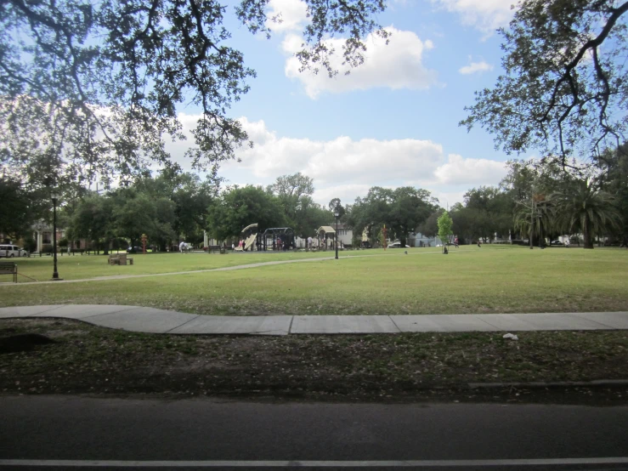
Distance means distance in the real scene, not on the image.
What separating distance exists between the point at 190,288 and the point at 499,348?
1205 cm

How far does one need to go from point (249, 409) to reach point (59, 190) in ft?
34.0

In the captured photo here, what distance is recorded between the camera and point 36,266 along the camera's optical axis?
3506 cm

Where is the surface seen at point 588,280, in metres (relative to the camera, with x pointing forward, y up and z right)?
(17.77, -1.89, 11.41)

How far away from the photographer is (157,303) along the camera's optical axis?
12594mm

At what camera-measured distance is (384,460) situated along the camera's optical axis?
12.8ft

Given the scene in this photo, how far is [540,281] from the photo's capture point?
1761 cm

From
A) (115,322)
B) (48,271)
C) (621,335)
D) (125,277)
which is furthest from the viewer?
(48,271)

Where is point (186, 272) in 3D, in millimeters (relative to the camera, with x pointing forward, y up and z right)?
(25875, -2238, -7718)

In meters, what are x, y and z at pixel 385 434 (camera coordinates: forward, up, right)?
(4.47, -2.09, 0.75)

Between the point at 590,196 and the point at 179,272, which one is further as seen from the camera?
the point at 590,196

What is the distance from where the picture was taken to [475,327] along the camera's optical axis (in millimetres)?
8938

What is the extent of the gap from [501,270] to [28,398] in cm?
2259

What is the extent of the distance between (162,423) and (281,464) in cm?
173

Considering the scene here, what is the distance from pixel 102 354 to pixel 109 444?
356 cm

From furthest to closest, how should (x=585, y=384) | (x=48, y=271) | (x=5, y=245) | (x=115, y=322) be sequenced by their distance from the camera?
(x=5, y=245) → (x=48, y=271) → (x=115, y=322) → (x=585, y=384)

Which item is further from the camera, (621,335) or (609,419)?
(621,335)

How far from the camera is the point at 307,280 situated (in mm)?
19250

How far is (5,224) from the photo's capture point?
3869cm

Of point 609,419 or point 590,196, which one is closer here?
point 609,419

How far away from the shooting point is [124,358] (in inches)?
286

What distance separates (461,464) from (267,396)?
2762 millimetres

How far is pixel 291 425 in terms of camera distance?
15.6 feet
